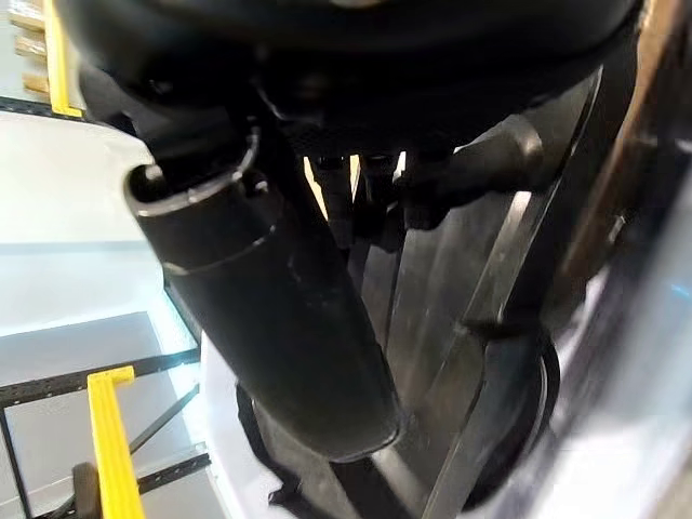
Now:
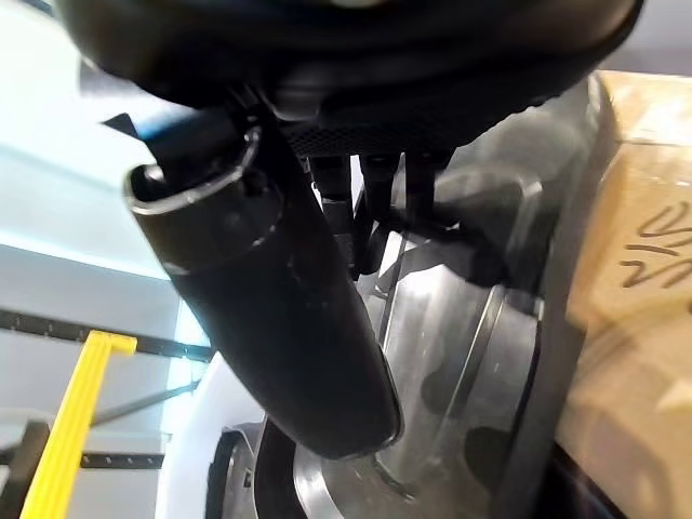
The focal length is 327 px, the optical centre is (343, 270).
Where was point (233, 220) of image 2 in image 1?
on the gripper
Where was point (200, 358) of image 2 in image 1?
[194, 359]
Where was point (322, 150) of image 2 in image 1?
on the gripper
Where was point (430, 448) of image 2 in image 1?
hidden
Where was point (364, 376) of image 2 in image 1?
on the gripper
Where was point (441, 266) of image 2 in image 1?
hidden
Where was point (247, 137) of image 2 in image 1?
on the gripper
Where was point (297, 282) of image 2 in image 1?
on the gripper
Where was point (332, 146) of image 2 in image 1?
on the gripper
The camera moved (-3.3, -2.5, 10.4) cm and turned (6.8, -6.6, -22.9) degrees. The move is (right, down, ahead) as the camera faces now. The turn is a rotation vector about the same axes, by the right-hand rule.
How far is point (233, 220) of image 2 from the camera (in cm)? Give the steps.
Match in image 1: it moves with the camera, so can't triangulate
Depth by eye ≈ 5.3 cm
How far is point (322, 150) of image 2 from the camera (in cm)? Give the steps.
Match in image 1: it moves with the camera, so can't triangulate
Depth by eye ≈ 7.4 cm
